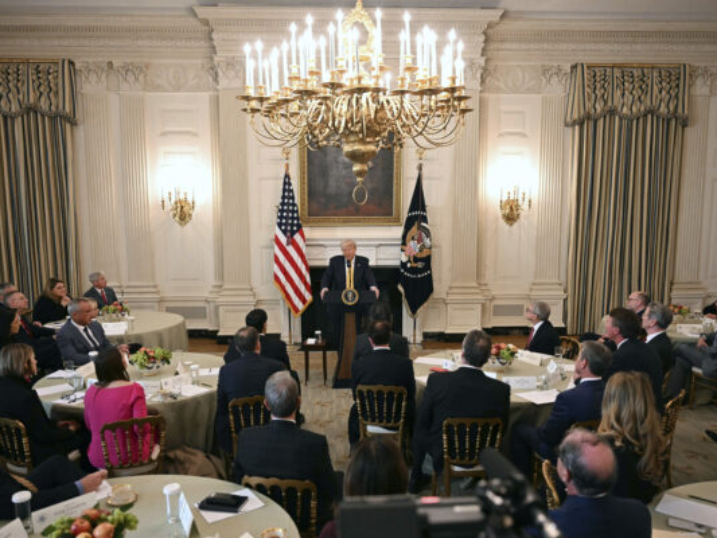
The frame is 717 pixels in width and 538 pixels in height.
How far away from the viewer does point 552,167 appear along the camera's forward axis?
8518mm

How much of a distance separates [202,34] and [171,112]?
1208 millimetres

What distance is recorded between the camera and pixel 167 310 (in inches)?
338

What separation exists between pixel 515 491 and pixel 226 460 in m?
3.67

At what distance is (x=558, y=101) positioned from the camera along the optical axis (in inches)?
330

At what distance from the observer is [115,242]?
27.3 ft

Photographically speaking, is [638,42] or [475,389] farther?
[638,42]

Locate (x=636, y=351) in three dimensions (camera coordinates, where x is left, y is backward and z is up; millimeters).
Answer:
(-2047, -4093, -609)

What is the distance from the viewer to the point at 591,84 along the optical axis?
822cm

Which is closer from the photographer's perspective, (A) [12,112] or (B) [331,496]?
(B) [331,496]

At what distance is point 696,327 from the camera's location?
6.52m

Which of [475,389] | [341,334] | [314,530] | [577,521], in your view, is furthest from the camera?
[341,334]

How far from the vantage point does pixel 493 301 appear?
8752mm

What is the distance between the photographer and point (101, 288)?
22.7ft

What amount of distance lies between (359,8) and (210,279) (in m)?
5.68

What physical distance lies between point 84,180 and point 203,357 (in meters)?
4.54

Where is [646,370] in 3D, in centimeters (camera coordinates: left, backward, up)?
(-210, -407, -74)

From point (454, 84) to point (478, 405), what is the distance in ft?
6.87

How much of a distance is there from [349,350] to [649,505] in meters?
4.20

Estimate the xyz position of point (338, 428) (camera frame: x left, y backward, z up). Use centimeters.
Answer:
(20, -550, -159)

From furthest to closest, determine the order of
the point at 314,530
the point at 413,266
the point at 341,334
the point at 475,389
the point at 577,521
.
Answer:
the point at 413,266 → the point at 341,334 → the point at 475,389 → the point at 314,530 → the point at 577,521

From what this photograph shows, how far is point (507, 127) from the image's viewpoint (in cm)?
842

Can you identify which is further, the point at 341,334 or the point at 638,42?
the point at 638,42
